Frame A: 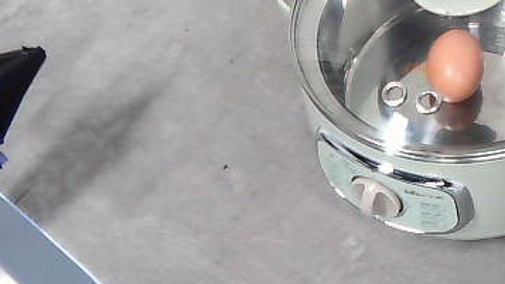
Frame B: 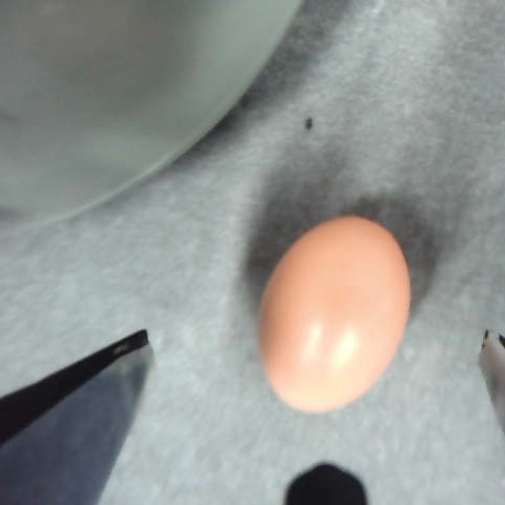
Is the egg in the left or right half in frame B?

Right

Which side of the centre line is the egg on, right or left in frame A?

Right

